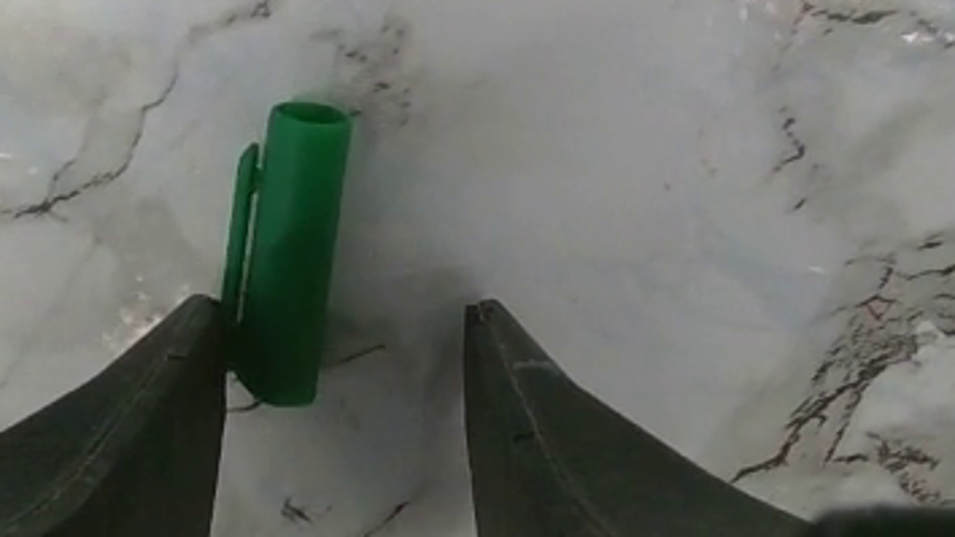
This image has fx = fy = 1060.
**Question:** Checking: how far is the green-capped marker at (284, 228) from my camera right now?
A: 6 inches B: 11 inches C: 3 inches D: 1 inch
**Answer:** A

